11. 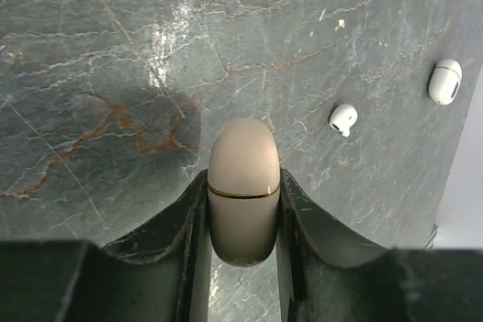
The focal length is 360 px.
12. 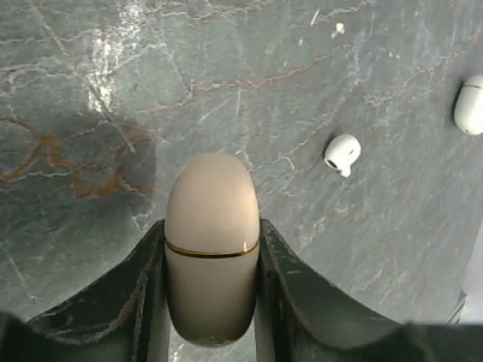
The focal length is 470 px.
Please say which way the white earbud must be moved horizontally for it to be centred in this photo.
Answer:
left
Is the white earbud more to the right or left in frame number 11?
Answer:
right
